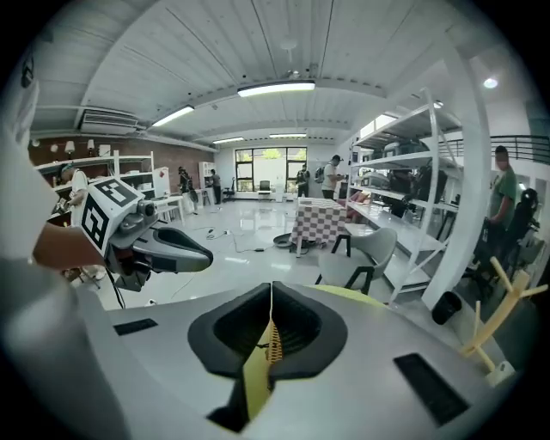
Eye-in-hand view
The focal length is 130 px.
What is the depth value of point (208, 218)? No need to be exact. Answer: That's 3.4 m.
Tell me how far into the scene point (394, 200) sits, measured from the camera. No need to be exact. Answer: Roughly 2.1 m from the viewpoint.
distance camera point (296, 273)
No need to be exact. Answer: Estimated at 1.5 m.
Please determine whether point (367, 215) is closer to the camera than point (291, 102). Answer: yep
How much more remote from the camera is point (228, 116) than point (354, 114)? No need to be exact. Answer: I'd say 0.4 m.
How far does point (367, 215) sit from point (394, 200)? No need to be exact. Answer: 1.1 m
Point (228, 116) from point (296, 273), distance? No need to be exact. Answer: Somewhere around 4.0 m.
